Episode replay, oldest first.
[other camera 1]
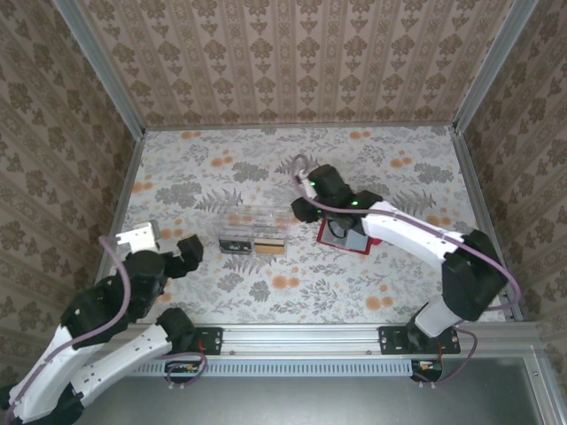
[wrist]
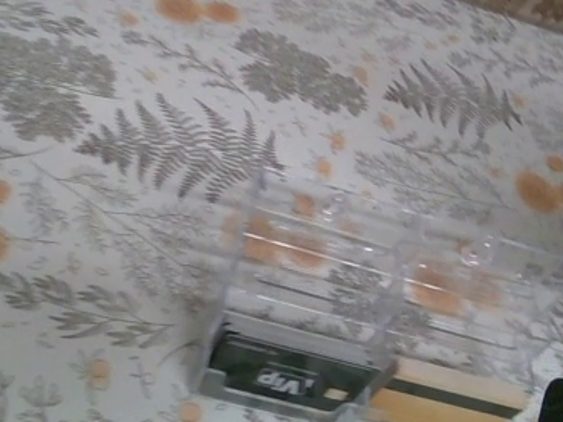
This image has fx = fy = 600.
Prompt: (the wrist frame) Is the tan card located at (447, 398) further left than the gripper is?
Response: nope

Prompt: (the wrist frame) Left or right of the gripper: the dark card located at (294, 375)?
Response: right

